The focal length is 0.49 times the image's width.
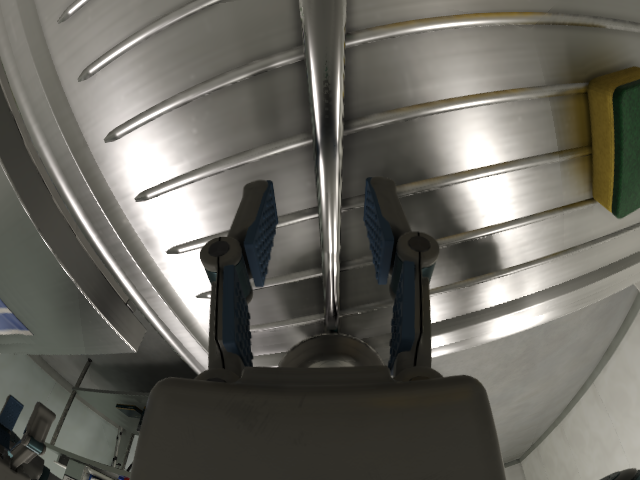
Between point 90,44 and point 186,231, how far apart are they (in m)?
0.14

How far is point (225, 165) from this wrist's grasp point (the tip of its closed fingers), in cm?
6.9

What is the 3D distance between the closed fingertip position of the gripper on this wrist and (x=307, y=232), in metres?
0.06

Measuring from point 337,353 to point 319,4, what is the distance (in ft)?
0.81

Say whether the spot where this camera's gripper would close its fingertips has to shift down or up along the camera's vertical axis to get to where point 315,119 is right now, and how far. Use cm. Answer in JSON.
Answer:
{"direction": "up", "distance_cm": 4.6}

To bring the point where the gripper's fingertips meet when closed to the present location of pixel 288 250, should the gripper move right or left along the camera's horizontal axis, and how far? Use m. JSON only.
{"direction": "left", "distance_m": 0.021}

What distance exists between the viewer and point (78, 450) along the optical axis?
81.80 inches

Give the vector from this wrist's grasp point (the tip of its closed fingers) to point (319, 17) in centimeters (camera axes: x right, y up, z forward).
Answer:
(0.0, 8.1, -3.1)

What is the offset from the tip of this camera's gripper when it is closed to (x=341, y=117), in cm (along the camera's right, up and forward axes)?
(1.0, 4.7, 0.0)

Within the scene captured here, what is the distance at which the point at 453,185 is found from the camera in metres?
0.17

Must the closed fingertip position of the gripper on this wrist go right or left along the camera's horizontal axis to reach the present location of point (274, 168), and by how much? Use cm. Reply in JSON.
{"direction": "left", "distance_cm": 2.6}

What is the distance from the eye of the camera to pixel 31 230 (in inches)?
8.68

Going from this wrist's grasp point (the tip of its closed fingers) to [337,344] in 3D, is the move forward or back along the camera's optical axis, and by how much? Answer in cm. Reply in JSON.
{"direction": "forward", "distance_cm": 11.2}

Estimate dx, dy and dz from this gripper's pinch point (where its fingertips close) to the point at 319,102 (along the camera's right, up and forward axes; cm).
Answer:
(0.0, 5.2, -0.6)

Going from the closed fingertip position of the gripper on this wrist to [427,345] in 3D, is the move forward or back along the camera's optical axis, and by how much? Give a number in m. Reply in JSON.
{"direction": "back", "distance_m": 0.055}

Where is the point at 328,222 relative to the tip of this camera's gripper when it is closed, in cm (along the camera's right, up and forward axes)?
(0.5, 0.0, 4.0)

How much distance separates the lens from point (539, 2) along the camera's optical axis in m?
0.11

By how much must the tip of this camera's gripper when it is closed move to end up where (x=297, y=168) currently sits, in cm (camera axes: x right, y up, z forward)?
(-1.3, 3.0, 3.4)

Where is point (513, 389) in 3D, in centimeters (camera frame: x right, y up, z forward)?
(172.5, -133.3, 217.4)
